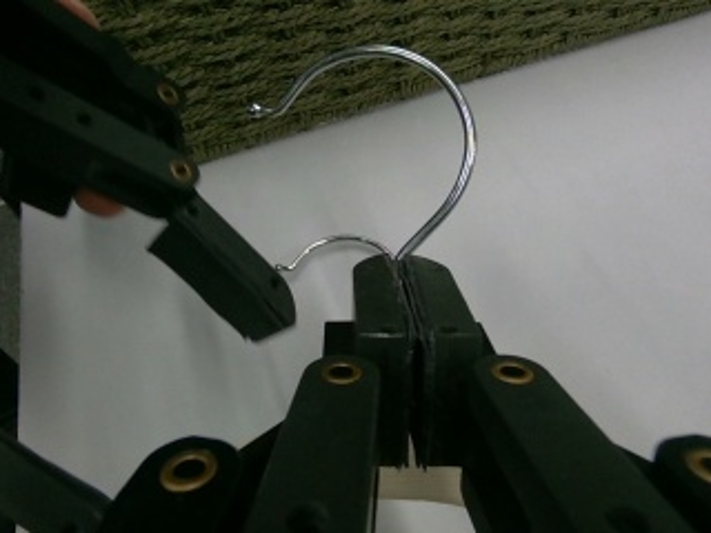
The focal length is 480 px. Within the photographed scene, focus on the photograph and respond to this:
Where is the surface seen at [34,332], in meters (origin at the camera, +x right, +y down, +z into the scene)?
(-0.132, 0.027, 0.197)

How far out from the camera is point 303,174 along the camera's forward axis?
0.768 ft

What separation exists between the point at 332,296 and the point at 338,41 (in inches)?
4.44

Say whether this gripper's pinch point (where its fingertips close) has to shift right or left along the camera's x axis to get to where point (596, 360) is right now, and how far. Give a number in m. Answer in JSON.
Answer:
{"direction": "right", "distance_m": 0.078}

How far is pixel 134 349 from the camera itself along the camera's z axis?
190 mm

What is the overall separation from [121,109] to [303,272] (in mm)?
102

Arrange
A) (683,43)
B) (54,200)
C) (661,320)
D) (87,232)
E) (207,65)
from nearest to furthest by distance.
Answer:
1. (54,200)
2. (661,320)
3. (207,65)
4. (87,232)
5. (683,43)

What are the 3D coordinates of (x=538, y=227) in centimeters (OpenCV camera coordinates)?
(7.9, -1.7, 20.7)

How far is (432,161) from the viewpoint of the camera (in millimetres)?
233

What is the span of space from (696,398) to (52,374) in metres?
0.235

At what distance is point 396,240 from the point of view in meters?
0.210

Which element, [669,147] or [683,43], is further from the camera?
[683,43]

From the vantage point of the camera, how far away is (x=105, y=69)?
115 mm

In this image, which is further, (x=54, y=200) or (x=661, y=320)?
(x=661, y=320)

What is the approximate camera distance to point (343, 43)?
214mm

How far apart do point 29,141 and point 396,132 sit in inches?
6.90

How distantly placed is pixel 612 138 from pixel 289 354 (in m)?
0.182

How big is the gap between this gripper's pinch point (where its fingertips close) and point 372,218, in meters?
0.107

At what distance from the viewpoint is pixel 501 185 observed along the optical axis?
0.221 meters

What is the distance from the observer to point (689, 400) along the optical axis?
0.163 meters

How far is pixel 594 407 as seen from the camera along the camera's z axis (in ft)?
0.540

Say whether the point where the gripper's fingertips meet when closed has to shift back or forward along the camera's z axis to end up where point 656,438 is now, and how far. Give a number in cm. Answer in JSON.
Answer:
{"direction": "forward", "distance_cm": 4.5}

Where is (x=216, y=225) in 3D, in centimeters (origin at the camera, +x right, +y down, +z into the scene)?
(-3.5, -1.0, 12.2)

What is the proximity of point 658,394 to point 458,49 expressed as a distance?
0.177 metres

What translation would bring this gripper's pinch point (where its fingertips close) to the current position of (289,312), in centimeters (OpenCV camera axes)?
(-2.6, 0.5, 1.4)

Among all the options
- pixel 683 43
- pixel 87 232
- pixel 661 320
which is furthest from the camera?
pixel 683 43

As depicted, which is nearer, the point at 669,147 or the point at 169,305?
the point at 169,305
